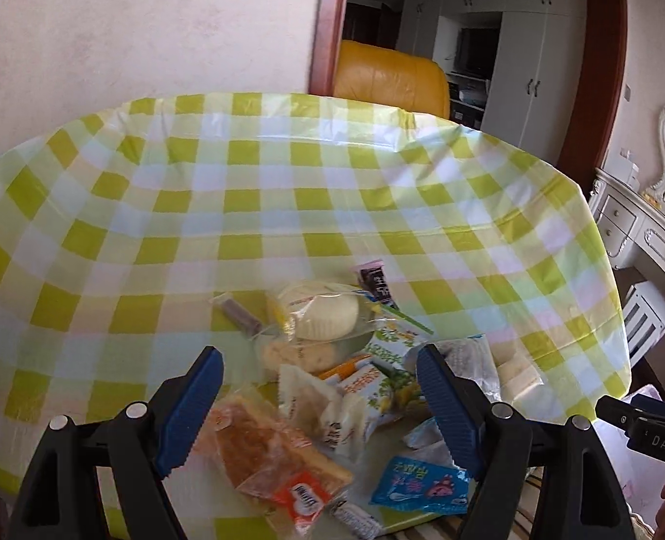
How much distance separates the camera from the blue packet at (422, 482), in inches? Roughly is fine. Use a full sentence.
From where the picture was taken, the blue packet at (422, 482) is about 6in away.
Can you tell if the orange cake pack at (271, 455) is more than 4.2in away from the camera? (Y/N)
Y
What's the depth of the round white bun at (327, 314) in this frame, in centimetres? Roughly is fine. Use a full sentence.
The estimated depth of the round white bun at (327, 314) from the camera is 23cm.
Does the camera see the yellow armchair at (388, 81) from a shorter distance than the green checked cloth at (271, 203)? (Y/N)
N
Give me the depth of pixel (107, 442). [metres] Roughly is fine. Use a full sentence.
Pixel (107, 442) lies at roughly 0.05m from the camera.
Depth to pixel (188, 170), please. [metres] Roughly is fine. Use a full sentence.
In camera coordinates, pixel (188, 170) has a depth of 0.44m.
